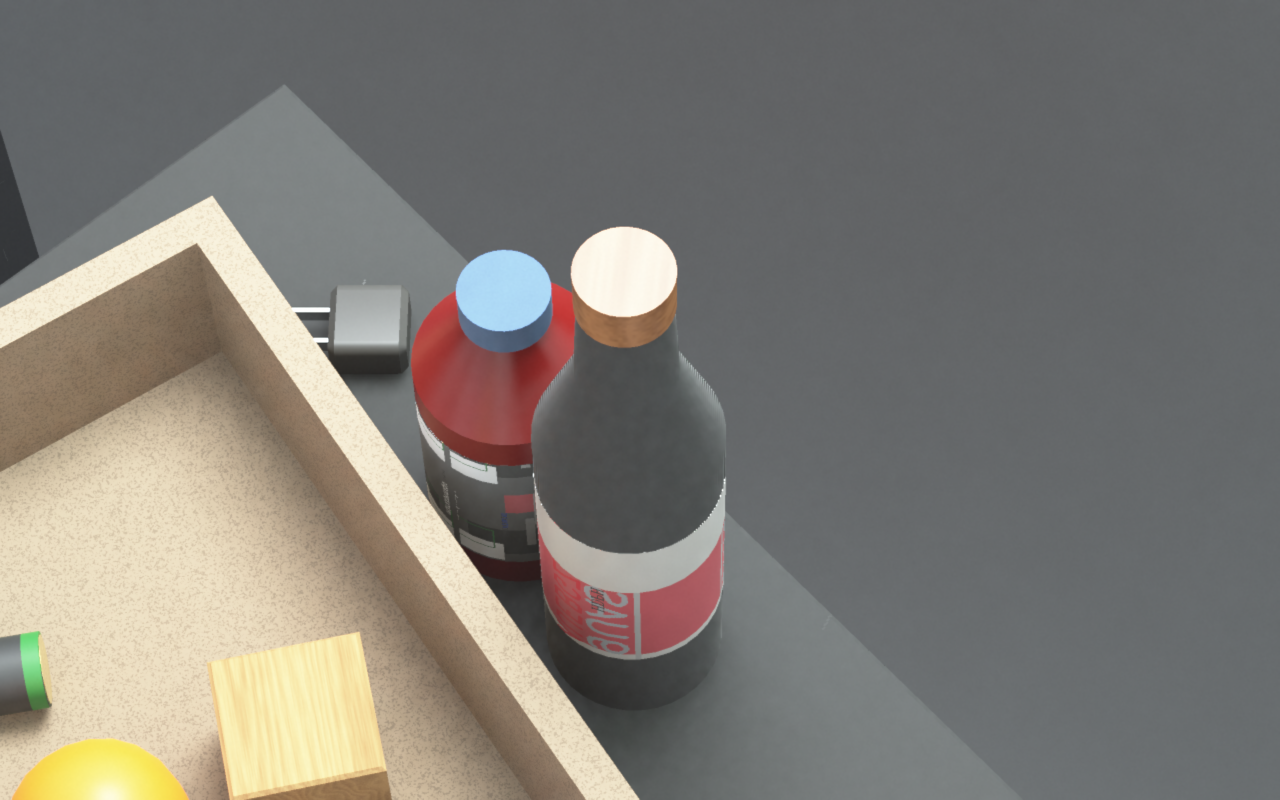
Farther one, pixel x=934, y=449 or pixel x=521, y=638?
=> Pixel x=934, y=449 sits farther back.
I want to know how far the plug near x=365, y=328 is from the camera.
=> I'd say 1206 mm.
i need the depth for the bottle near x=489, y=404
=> 1088 mm, roughly.
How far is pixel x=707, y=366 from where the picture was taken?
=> That's 2089 mm.
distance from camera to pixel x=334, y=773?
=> About 1084 mm.
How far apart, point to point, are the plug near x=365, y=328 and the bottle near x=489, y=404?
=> My estimate is 131 mm.
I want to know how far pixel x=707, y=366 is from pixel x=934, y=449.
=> It's about 148 mm.
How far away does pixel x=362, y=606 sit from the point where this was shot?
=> Maybe 1170 mm.
